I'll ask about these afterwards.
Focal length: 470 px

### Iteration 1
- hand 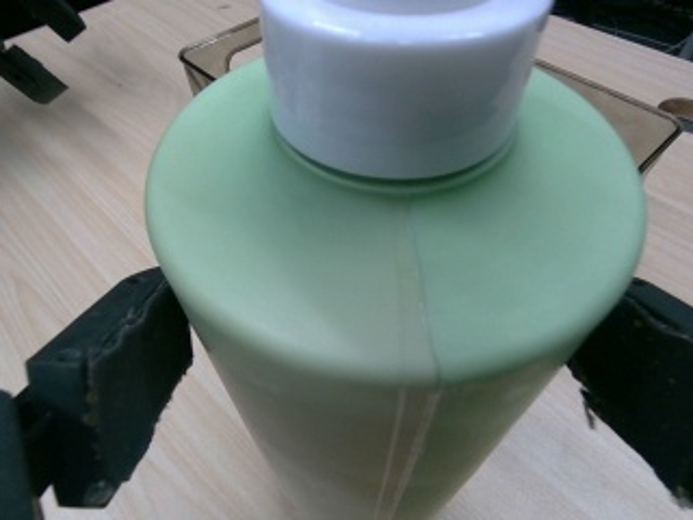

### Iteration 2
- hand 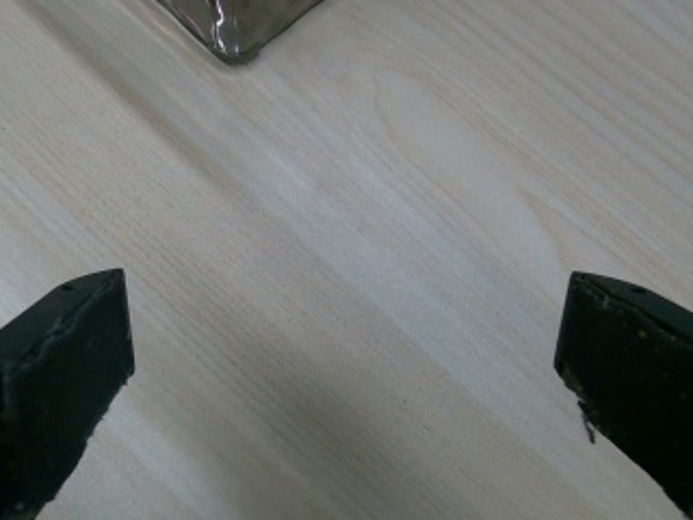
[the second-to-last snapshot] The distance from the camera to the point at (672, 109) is 15.4 inches.
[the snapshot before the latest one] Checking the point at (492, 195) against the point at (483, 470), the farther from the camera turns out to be the point at (483, 470).
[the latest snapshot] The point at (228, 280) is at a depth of 5.8 inches.
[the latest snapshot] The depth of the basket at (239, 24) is 6.3 inches.
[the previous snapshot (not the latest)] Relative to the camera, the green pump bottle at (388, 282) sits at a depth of 2.3 inches.
